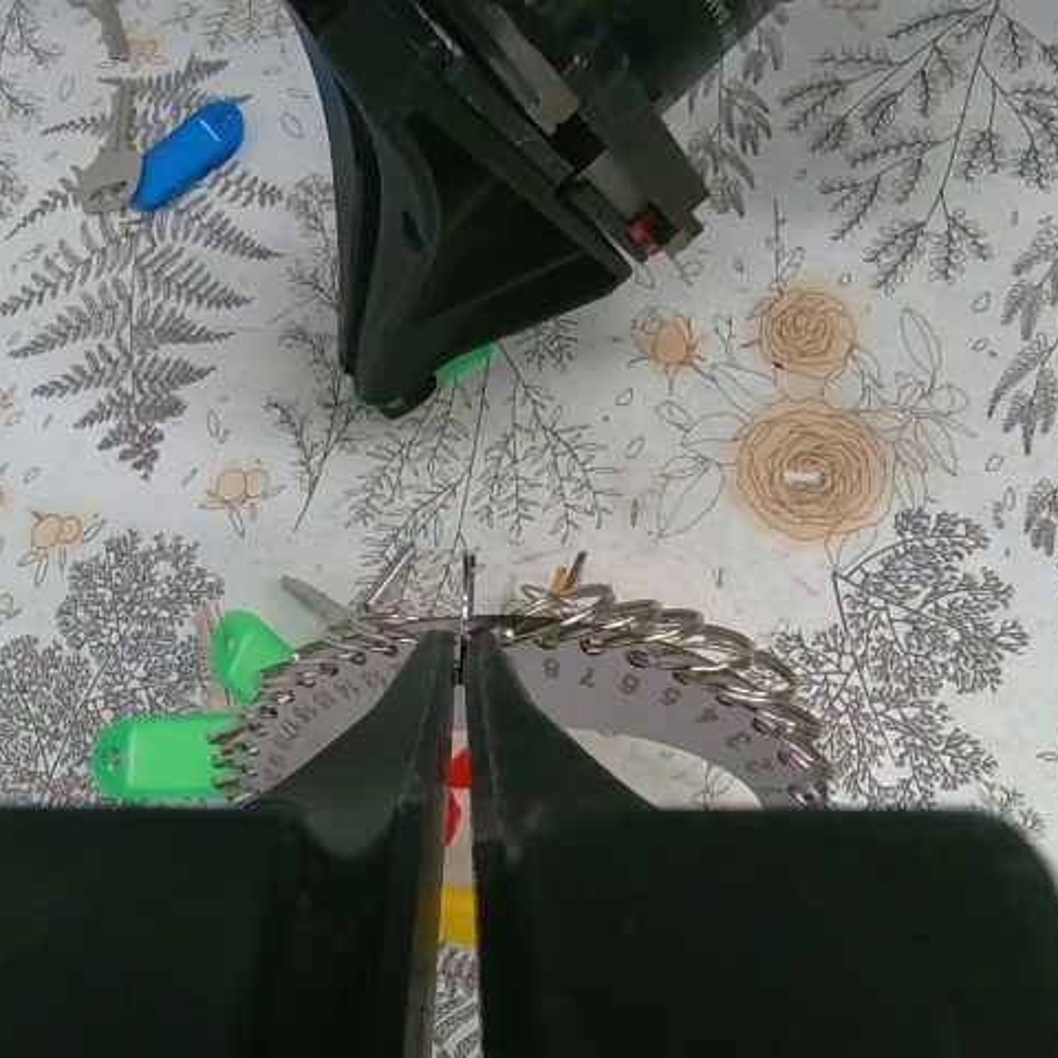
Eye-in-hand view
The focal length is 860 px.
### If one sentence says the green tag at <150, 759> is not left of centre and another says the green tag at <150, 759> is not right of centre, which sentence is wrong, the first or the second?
the first

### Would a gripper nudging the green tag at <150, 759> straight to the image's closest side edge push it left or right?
left

